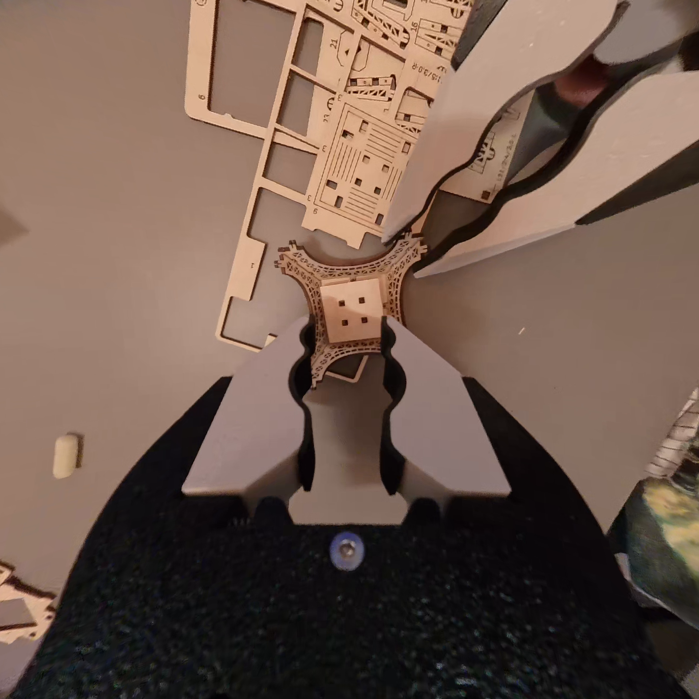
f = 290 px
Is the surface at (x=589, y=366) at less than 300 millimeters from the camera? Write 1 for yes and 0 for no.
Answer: 1
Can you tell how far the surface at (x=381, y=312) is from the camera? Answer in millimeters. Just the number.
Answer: 161
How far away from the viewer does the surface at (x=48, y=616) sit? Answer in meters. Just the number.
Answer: 0.219
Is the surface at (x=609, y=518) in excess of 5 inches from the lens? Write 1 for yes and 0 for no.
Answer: 1
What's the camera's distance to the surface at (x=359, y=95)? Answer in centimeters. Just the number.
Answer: 14.4
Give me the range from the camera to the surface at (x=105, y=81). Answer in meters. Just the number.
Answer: 0.135
